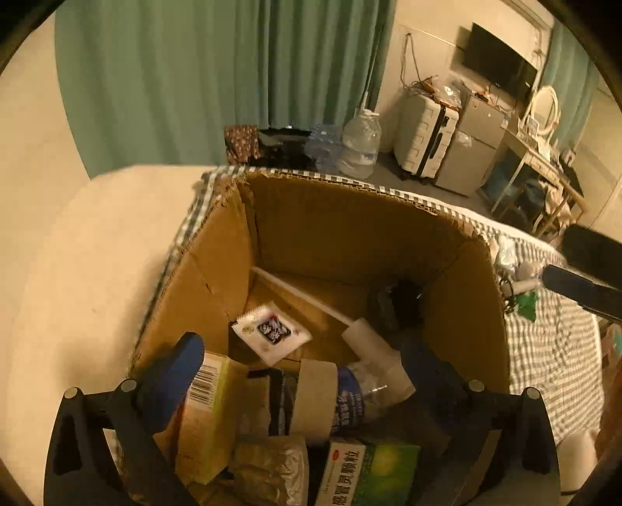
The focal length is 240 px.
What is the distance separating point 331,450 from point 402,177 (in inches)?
68.11

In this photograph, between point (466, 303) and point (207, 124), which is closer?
point (466, 303)

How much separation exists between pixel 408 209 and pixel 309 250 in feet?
0.36

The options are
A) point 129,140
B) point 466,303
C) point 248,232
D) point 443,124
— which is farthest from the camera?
point 443,124

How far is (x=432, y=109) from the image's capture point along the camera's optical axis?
106.3 centimetres

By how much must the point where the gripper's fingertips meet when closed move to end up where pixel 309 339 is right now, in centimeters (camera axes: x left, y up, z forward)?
(-0.8, -4.0, 10.5)

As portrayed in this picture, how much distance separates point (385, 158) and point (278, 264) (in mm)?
1773

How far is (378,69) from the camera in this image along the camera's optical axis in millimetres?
1216

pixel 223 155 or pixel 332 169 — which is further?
pixel 332 169

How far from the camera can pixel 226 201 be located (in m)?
0.17

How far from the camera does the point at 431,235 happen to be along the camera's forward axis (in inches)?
7.59

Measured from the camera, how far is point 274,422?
0.14 meters

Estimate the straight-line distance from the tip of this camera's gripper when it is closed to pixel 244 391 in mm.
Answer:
74

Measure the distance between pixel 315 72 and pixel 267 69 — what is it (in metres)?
0.36

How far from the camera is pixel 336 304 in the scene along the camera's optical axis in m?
0.27

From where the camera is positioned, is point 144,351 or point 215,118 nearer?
point 144,351

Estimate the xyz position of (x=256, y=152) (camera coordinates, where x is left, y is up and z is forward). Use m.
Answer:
(0.290, 0.731, 1.384)

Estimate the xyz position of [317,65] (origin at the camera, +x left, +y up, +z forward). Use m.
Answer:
(-0.120, 1.487, 1.296)

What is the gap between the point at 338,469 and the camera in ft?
0.39

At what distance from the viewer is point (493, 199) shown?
1.50 m

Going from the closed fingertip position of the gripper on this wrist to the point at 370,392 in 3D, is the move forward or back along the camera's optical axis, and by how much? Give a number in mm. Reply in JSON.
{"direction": "forward", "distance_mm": 38}

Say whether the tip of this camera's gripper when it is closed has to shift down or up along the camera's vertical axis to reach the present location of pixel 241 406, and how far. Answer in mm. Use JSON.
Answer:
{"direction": "down", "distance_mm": 66}

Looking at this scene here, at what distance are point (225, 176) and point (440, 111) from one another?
1.45 meters

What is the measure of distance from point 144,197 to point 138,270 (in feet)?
0.54

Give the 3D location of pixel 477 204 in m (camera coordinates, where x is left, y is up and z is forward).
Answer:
(-1.425, 0.501, 1.502)

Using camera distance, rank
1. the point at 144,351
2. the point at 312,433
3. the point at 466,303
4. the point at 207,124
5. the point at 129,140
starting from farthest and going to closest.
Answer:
the point at 207,124
the point at 129,140
the point at 466,303
the point at 312,433
the point at 144,351

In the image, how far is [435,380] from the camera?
2.88 inches
